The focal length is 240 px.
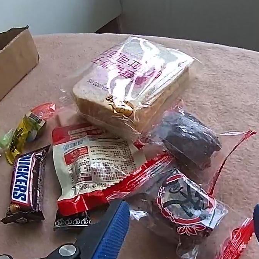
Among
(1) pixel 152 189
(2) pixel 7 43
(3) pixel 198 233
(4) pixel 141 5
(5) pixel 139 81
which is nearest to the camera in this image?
(3) pixel 198 233

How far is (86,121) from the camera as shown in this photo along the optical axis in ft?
0.76

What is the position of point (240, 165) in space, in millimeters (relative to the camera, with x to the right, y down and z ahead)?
(81, 27, 160)

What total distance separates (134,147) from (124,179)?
0.04 meters

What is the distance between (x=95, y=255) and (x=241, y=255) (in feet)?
0.30

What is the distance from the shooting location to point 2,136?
22.6cm

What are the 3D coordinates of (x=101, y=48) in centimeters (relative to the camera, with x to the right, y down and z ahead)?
(-4.5, -11.9, 33.7)

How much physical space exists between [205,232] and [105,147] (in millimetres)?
108

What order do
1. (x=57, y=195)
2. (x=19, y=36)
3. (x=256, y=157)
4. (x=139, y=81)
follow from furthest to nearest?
(x=19, y=36) > (x=139, y=81) > (x=57, y=195) > (x=256, y=157)

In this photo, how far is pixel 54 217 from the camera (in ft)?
0.55

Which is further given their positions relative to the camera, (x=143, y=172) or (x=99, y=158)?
(x=99, y=158)

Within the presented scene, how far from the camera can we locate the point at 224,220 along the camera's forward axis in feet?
0.44

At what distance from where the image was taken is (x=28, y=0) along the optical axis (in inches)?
19.57

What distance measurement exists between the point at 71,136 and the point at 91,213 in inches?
3.14

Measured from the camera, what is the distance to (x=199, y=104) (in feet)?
0.70

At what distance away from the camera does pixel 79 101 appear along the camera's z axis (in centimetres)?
21.0

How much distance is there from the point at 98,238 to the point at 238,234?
8.2cm

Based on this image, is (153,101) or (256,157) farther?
(153,101)

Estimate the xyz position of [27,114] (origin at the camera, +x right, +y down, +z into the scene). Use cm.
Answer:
(-11.1, -1.6, 23.9)

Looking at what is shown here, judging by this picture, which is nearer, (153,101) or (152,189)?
(152,189)

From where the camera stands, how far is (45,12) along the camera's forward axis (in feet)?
1.83

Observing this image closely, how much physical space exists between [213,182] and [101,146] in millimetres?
93

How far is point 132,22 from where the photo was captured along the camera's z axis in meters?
0.82
